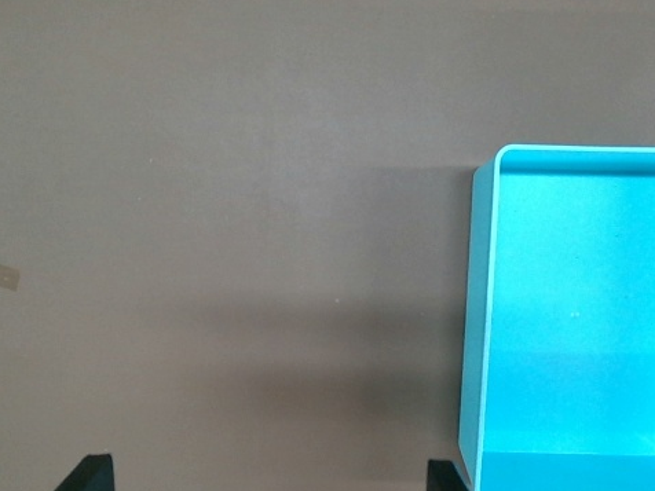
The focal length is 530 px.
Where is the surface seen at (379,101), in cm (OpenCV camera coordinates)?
(5.1, -14.3, 54.1)

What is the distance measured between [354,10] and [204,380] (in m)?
0.406

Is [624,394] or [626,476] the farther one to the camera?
[624,394]

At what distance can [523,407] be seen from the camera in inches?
21.99

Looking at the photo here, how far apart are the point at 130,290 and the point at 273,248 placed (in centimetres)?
15.8

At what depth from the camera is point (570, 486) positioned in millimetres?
497

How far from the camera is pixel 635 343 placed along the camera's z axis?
1.821 ft

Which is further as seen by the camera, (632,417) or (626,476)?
(632,417)

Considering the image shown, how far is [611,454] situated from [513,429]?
0.108m

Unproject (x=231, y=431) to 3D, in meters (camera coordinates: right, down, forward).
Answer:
(-0.104, 0.201, 0.560)

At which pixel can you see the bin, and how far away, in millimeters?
(475, 319), 504 millimeters

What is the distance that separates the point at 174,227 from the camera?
54.8cm

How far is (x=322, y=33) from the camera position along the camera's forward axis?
0.537 m

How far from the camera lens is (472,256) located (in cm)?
53.0

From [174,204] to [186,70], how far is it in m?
0.134

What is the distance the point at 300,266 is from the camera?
55.0cm

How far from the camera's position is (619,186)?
545 millimetres
